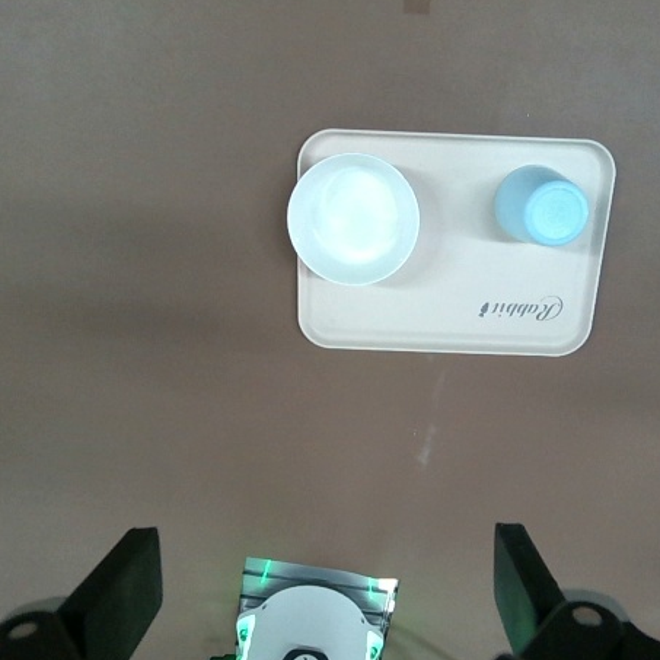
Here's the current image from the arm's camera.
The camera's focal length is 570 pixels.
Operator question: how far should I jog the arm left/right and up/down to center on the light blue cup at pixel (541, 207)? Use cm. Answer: right by 15.8 centimetres, then up by 13.1 centimetres
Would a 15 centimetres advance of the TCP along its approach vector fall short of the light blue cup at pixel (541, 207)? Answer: yes
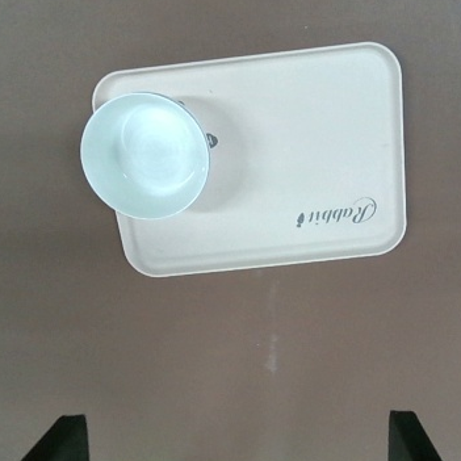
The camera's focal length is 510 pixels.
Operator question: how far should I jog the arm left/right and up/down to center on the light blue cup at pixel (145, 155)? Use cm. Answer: left by 12.0 centimetres, then up by 10.6 centimetres
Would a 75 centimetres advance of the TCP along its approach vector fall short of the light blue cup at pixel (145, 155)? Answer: no
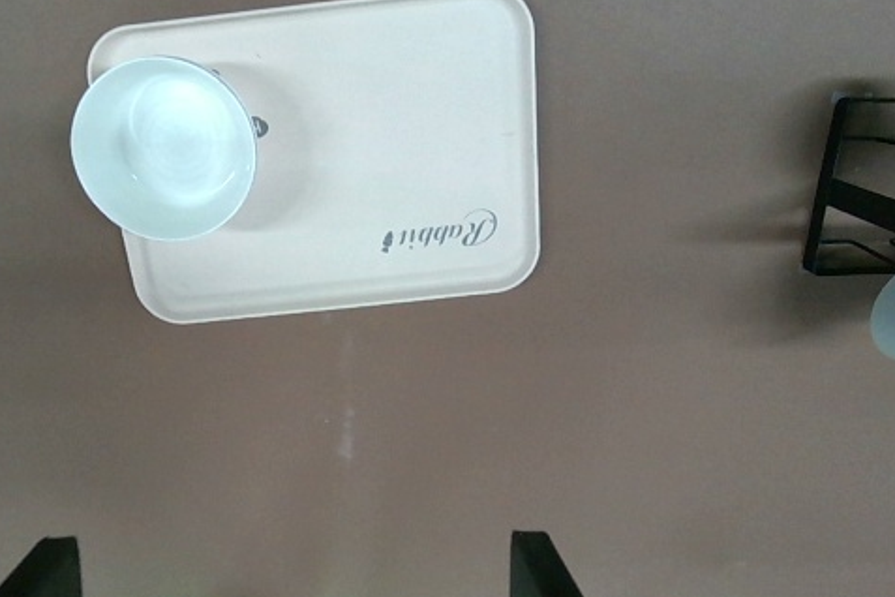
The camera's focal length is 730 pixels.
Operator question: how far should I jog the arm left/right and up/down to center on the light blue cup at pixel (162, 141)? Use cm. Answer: left by 11.8 centimetres, then up by 12.3 centimetres
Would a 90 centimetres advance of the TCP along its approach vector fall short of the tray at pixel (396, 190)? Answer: no
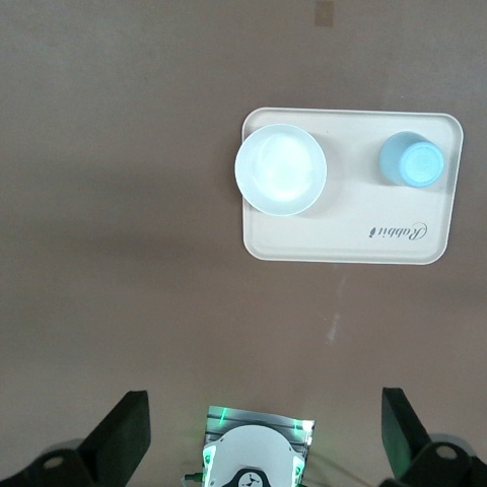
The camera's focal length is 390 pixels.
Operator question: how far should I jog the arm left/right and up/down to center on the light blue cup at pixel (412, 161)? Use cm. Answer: right by 15.6 centimetres, then up by 13.9 centimetres
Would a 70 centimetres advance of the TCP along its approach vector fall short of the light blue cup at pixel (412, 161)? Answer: no
